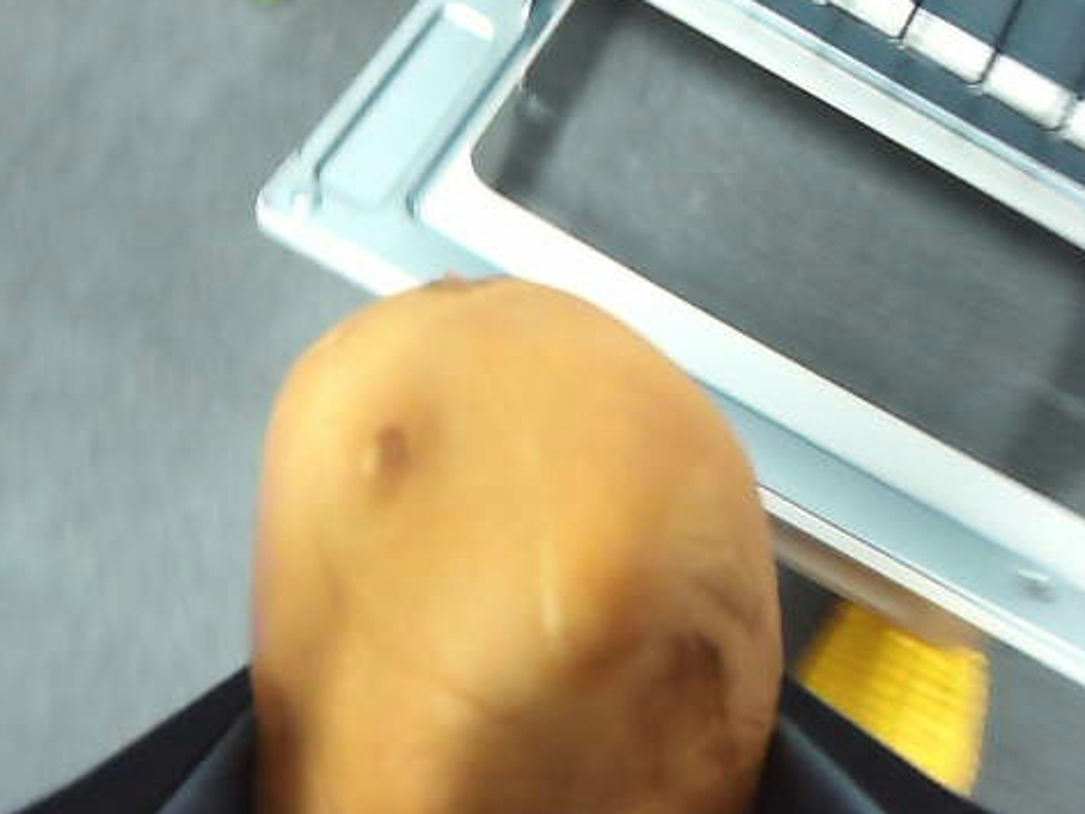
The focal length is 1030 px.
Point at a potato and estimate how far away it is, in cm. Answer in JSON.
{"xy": [518, 647], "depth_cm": 8.5}
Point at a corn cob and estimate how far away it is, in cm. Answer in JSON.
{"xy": [881, 707], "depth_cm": 26.9}
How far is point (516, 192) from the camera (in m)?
0.329
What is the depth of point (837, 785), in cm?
10.0
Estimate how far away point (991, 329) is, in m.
0.344
